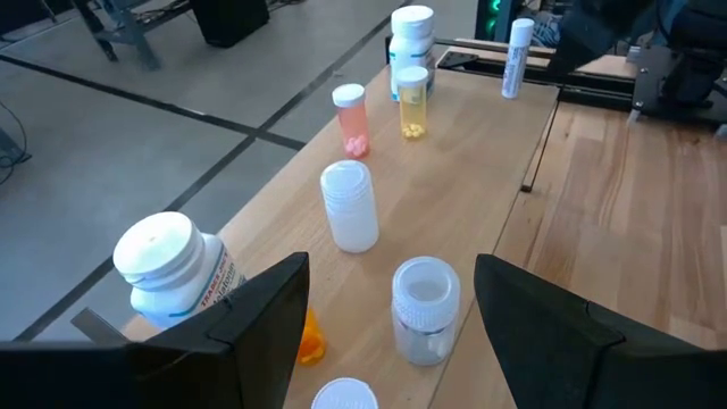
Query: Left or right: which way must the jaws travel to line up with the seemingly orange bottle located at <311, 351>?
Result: left
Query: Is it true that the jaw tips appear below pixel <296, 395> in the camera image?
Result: no
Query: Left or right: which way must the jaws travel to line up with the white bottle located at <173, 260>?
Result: left
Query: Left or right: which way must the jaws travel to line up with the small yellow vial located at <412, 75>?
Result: right
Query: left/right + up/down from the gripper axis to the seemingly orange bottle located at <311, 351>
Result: left: 42 millimetres and down: 95 millimetres
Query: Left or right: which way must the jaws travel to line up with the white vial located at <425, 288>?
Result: right
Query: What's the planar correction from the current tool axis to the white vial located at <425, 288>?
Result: right: 17 millimetres and down: 36 millimetres
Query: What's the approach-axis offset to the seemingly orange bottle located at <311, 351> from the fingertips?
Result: 75 millimetres
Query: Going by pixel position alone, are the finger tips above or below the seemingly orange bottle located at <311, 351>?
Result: above
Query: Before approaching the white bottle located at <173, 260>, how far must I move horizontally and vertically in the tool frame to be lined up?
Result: left: 102 millimetres and down: 27 millimetres
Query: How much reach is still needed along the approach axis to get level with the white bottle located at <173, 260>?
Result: 58 millimetres
